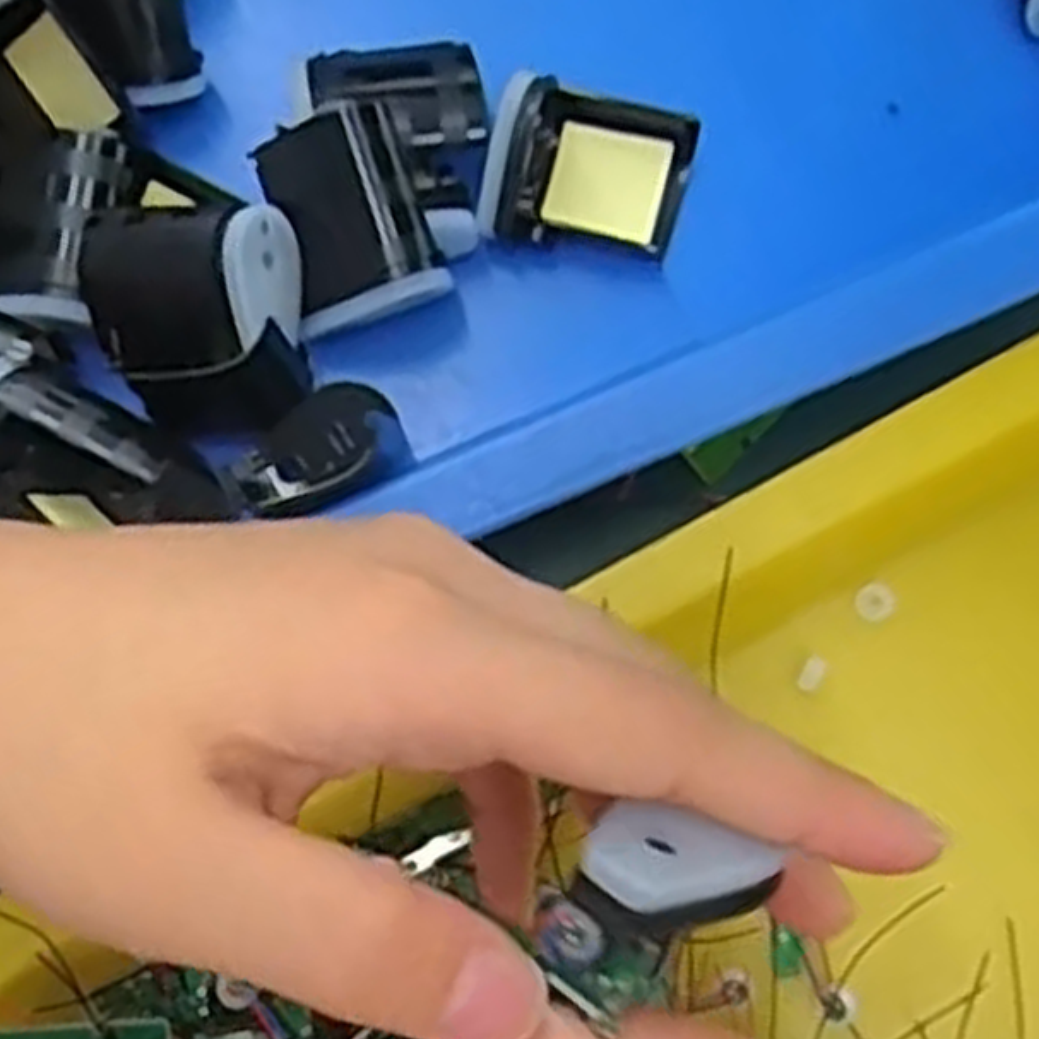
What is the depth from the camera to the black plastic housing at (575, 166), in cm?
28.8
